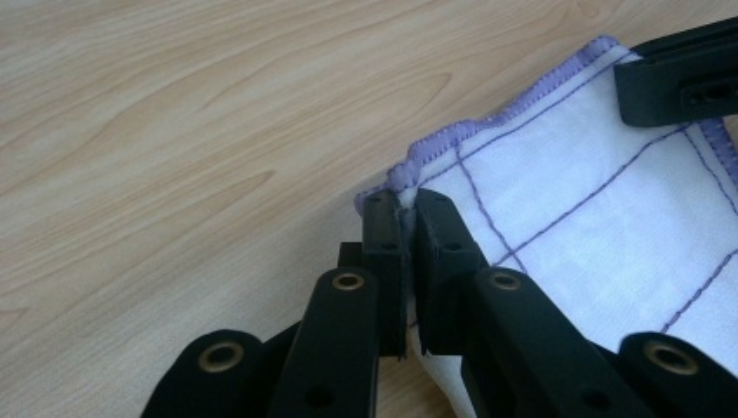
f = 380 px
what depth is the spot at (465,117) at
A rough figure will do. Looks like 17 centimetres.
What's the camera depth reading for the spot at (155,164)? A rough figure will do. 15 centimetres.
How far from the camera would you say the spot at (698,157) is? A rough figure will do. About 14 centimetres.
The spot at (719,40) or the spot at (89,44): which one is farther away from the camera? My answer is the spot at (89,44).
Measure the straight-line distance from the spot at (89,44) to the spot at (465,117). A rough figure will do. 18 centimetres or so.
Judge whether the spot at (145,337) lies more than 6 centimetres away from the camera. Yes.
